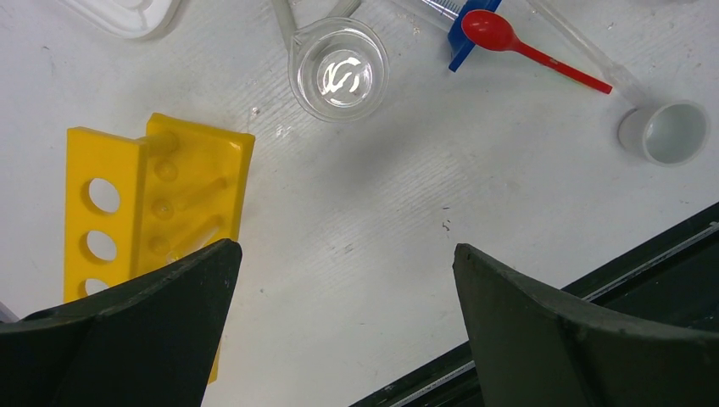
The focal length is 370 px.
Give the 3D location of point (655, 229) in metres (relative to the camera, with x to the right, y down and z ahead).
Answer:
(0.252, 0.018, 0.305)

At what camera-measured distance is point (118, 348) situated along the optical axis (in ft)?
0.248

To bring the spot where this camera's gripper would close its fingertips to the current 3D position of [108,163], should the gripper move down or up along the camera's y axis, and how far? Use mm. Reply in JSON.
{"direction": "up", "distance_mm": 41}

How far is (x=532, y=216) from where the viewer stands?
302 millimetres

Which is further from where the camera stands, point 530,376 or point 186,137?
point 186,137

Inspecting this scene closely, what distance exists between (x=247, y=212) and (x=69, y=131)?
5.24 inches

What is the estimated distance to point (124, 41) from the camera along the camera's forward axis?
10.40 inches

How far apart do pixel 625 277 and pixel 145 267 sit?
1.351ft

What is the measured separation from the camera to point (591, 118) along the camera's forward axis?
0.279m

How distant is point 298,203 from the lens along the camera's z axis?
0.984 ft

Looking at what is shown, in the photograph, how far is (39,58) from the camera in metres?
0.268

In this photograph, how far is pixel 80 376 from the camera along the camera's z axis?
0.066 metres

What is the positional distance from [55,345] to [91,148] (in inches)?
6.87

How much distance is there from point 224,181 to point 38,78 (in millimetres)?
157

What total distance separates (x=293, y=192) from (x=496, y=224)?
0.555 ft

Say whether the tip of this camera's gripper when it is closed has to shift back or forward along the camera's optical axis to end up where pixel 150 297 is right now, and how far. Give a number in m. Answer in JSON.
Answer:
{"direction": "back", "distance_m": 0.062}

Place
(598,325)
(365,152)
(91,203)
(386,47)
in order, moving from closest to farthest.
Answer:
(598,325)
(91,203)
(386,47)
(365,152)

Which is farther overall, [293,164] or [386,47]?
[293,164]

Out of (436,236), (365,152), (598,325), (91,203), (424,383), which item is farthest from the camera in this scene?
(424,383)

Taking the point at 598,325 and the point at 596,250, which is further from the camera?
the point at 596,250

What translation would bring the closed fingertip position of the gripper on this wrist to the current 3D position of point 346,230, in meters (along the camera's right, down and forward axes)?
(-0.004, 0.002, 0.157)

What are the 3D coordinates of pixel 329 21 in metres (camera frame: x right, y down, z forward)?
(-0.020, -0.132, 0.259)

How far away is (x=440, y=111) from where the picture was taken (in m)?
0.278

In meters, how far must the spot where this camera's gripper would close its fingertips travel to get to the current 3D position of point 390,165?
0.153

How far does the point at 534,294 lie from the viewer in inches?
3.54

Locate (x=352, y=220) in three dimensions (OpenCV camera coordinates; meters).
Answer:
(-0.004, 0.010, 0.304)

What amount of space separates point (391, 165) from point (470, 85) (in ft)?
0.275
